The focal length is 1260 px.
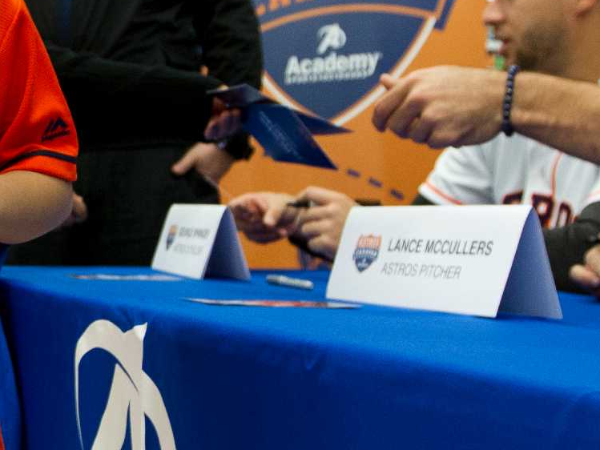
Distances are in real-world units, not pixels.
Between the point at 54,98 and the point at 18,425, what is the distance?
726 mm

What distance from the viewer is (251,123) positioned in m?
1.48

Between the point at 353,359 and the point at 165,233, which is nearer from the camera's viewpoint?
the point at 353,359

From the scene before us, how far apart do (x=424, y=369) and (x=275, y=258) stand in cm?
311

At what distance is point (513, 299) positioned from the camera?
1137 millimetres

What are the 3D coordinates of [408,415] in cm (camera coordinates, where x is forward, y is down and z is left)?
(81, 12, -7)

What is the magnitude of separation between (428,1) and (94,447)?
2.69 meters

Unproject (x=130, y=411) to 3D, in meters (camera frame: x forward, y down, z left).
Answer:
(1.23, 0.18, 0.16)

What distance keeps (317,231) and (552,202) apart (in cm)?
58

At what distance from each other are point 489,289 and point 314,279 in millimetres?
616

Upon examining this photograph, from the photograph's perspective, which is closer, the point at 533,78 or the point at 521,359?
the point at 521,359

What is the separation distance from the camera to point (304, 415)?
93 centimetres

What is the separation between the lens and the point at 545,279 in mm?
1138

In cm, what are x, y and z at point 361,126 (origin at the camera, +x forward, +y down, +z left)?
(389, -30, -19)

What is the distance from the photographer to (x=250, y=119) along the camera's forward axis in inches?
58.5

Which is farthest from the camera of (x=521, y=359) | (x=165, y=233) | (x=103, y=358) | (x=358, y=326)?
(x=165, y=233)

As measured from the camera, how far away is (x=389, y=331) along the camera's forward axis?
97 cm

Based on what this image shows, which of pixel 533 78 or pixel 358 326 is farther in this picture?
pixel 533 78

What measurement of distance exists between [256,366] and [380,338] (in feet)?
0.38

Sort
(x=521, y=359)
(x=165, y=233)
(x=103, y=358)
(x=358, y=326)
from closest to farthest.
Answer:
(x=521, y=359), (x=358, y=326), (x=103, y=358), (x=165, y=233)

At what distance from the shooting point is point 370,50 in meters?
3.91

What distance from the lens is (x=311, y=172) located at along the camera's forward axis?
13.2 feet

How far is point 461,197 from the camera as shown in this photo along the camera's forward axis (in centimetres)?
249
